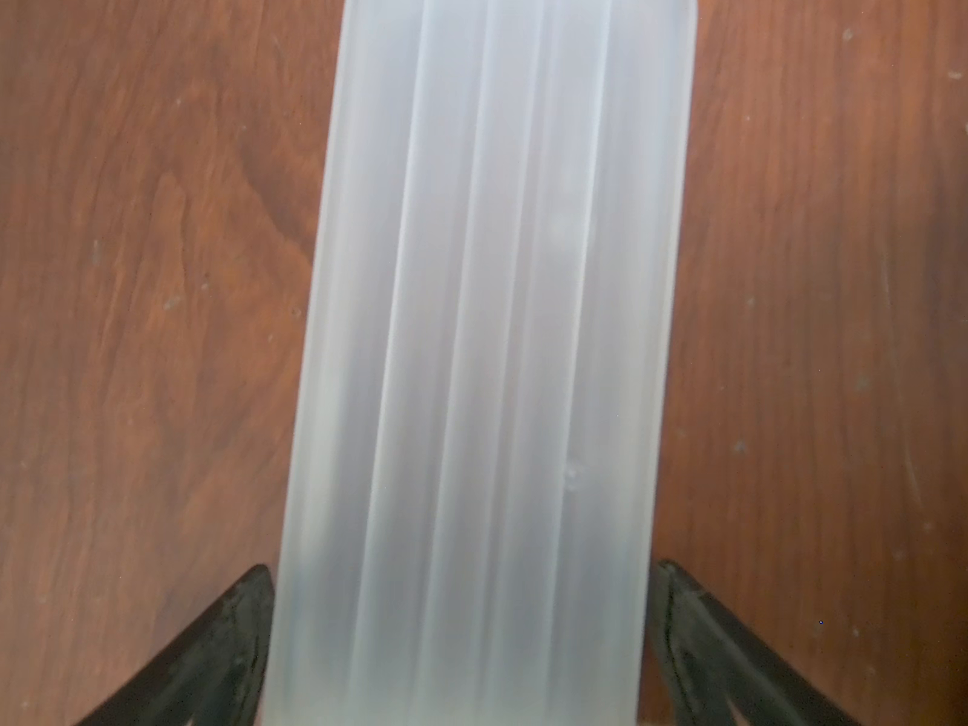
For the TCP to aim directly at the frosted ribbed pencil case at (461, 598), the required in-plane correction is 1 mm left and 3 mm down.
Along the camera's viewing axis, the frosted ribbed pencil case at (461, 598) is 96 mm out.
